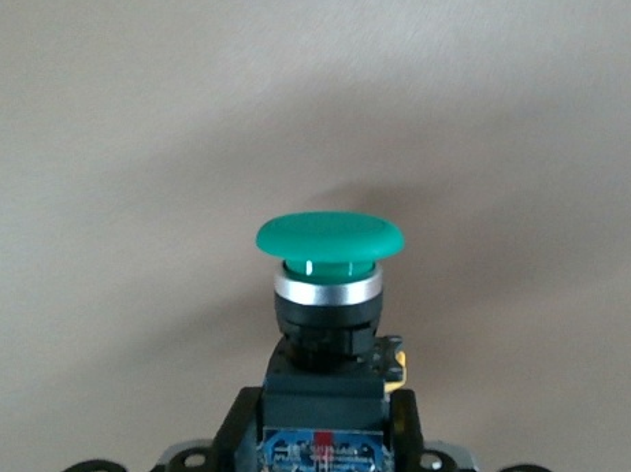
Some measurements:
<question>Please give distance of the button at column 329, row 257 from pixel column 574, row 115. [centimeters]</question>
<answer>13.1 centimeters.</answer>
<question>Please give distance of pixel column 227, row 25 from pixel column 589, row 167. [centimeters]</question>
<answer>15.6 centimeters.</answer>
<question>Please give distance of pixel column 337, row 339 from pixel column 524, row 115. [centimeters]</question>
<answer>12.5 centimeters.</answer>
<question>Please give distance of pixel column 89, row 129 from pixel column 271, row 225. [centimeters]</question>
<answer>11.8 centimeters.</answer>
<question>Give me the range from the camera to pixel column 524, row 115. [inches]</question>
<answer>8.0 inches.</answer>
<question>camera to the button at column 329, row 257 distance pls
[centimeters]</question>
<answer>13.6 centimeters.</answer>
